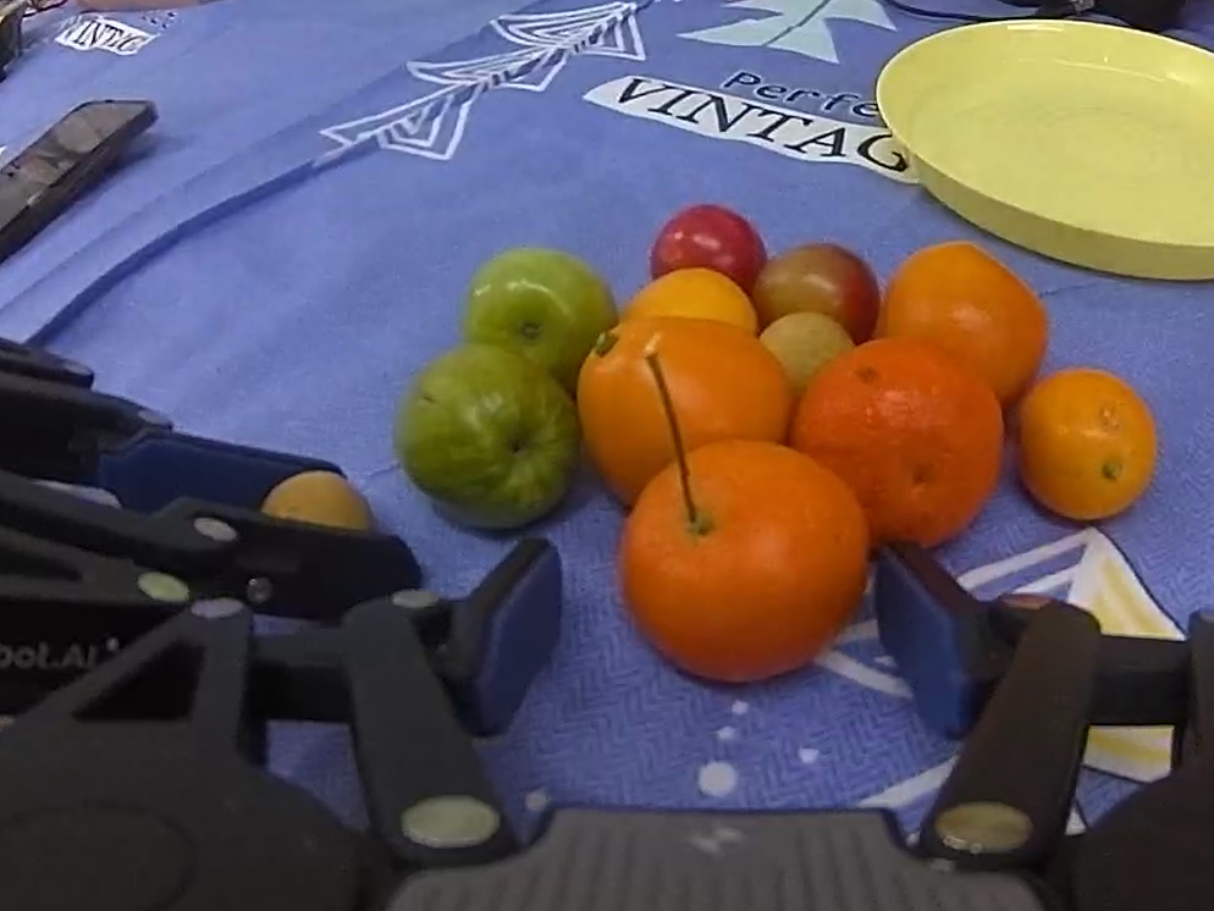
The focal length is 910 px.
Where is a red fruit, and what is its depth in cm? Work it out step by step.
Pixel: (707, 237)
Opposite edges: (657, 237), (766, 252)
Span in pixels = √((766 - 657)² + (252 - 237)²) = 110 px
Physical span ≈ 3.0 cm
Depth = focal length × physical span / span in pixels = 910 × 3.0 / 110 = 24.8 cm
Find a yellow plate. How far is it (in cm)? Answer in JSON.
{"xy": [1115, 149], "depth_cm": 32.1}
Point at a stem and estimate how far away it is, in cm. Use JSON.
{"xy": [694, 518], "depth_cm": 14.0}
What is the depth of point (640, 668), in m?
0.152
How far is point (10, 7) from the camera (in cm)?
61.5
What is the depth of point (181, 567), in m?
0.111
